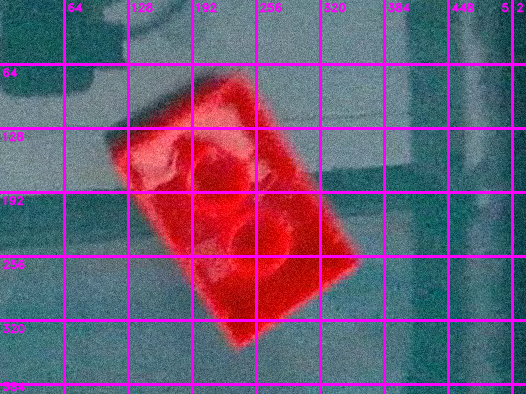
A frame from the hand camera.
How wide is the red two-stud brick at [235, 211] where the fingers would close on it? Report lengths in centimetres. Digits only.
3.2
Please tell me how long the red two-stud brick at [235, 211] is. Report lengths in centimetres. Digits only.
4.9
